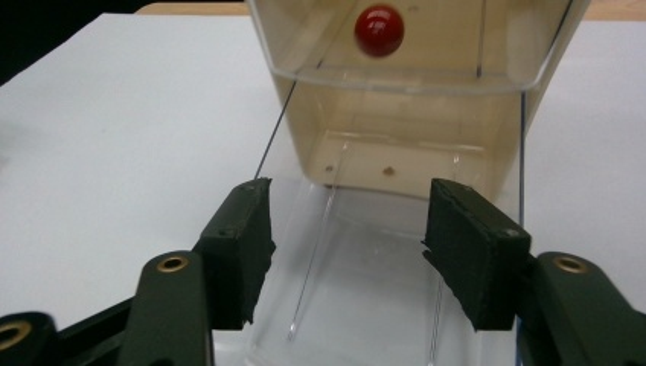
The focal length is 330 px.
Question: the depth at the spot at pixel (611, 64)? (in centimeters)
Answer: Maybe 28.1 cm.

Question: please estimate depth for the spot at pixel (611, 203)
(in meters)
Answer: The depth is 0.204 m.

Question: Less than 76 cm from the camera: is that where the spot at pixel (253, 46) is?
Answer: yes

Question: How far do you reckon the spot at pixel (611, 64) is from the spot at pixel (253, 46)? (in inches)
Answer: Looks like 14.2 in.

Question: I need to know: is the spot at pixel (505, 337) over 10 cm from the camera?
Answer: yes

